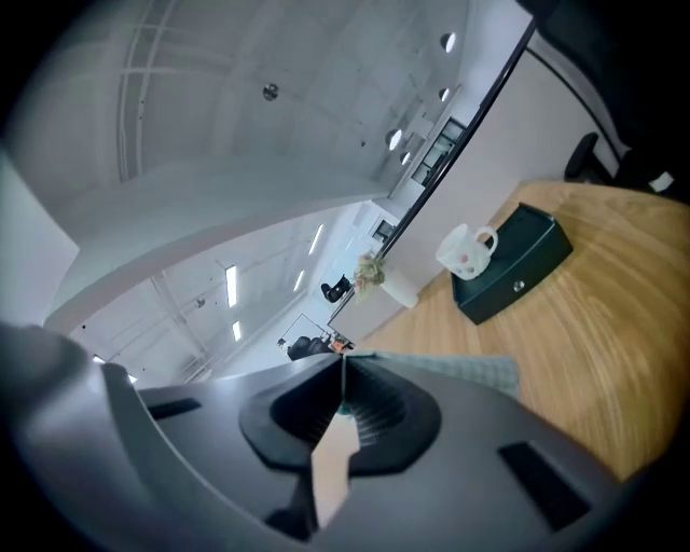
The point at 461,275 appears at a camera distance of 0.3 meters.
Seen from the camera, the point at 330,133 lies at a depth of 2.8 meters.
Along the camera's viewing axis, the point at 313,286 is 5.8 meters out.
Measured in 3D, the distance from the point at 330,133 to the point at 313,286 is 4.6 meters.
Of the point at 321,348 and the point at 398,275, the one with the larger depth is the point at 321,348.
